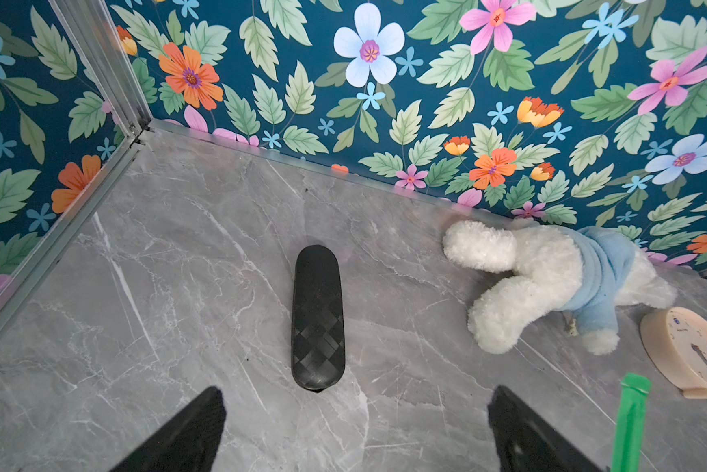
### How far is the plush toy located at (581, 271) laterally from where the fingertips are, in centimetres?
29.0 to the right

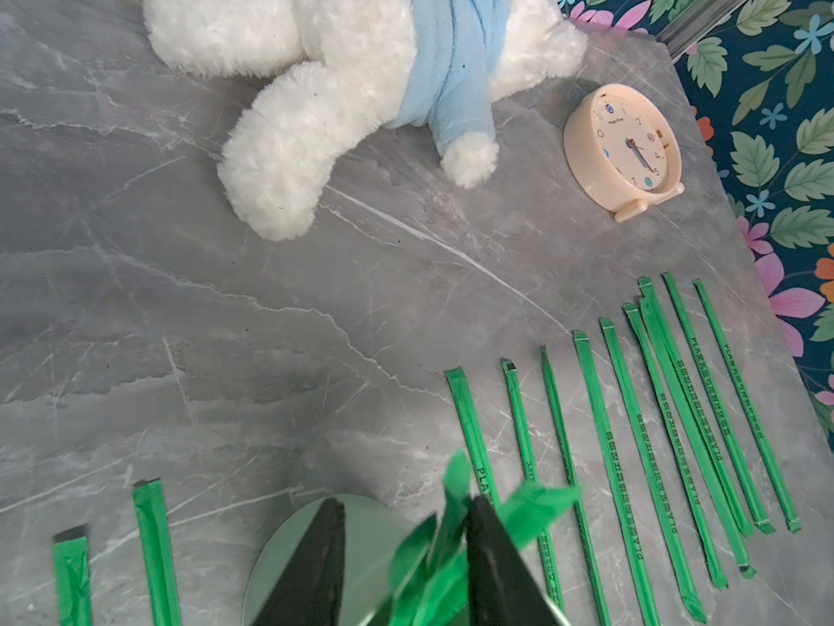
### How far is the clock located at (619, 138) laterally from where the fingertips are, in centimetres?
21.5 to the right

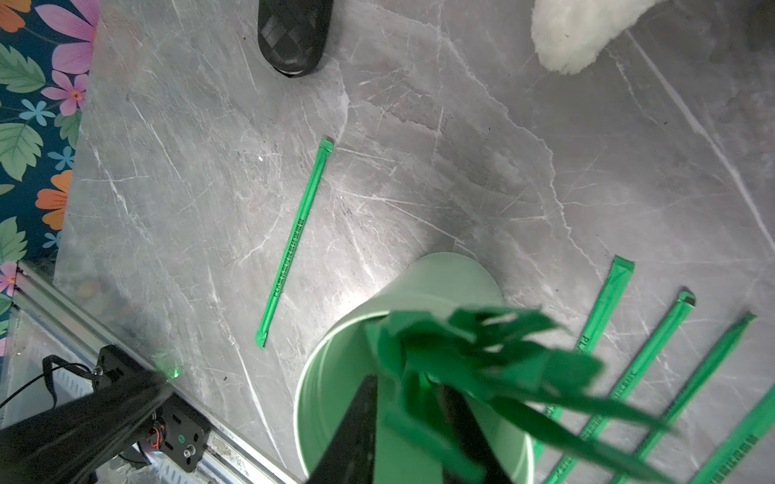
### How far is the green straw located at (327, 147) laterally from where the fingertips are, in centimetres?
7.6 to the left

